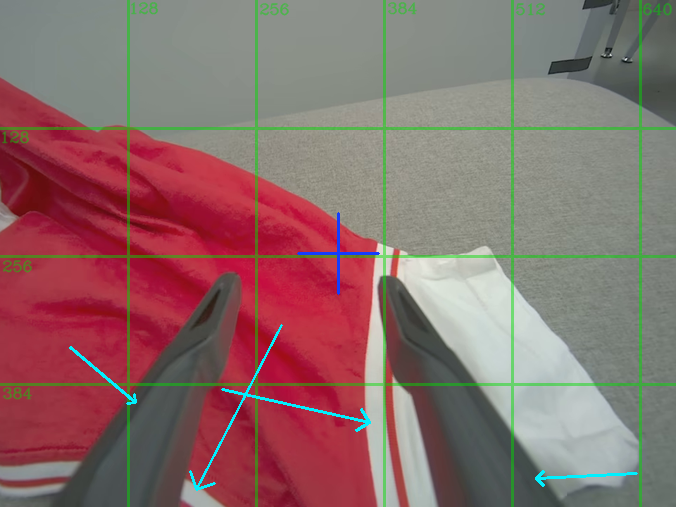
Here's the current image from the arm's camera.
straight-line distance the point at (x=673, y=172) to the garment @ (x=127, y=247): 15 in
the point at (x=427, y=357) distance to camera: 3 in
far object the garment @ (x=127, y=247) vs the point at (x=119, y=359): the garment @ (x=127, y=247)
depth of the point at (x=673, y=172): 10 in
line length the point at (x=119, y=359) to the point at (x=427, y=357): 6 in
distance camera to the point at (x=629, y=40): 64 in
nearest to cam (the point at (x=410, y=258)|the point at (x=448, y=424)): the point at (x=448, y=424)
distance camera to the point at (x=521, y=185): 10 in
